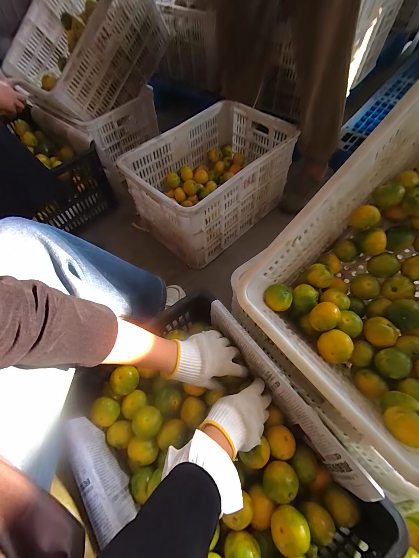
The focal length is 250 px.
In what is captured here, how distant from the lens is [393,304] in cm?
48.2

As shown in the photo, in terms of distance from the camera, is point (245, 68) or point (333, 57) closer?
point (333, 57)

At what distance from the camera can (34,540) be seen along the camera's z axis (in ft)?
0.824

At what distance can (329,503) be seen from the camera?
1.386 ft

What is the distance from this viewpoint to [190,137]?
0.945 metres

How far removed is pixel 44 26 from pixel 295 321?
4.607ft

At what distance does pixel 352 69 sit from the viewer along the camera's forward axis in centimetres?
103.7

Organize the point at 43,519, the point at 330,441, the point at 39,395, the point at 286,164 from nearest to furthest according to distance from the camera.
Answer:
the point at 43,519
the point at 39,395
the point at 330,441
the point at 286,164

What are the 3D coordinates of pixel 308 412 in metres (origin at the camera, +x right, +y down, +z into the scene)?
(0.160, 0.217, 0.403)

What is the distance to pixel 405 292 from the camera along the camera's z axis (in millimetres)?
497

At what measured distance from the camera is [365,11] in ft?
2.710

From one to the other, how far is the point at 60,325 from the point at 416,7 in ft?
7.629

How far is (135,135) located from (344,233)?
97.3 centimetres

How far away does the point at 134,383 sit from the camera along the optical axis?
19.98 inches

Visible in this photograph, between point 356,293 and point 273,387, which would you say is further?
point 356,293

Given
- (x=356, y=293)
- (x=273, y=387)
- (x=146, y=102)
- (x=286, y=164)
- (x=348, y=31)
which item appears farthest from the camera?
(x=146, y=102)

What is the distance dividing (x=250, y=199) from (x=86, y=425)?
2.506 ft

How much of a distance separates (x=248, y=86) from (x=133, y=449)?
52.23 inches

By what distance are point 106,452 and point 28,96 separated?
4.228 feet

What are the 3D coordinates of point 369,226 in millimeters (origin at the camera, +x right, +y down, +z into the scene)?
(325, -107, 512)

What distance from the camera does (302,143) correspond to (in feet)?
2.768

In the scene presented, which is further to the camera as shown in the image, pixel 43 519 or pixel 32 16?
pixel 32 16

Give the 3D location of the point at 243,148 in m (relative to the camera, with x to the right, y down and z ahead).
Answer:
(0.139, -0.535, 1.036)
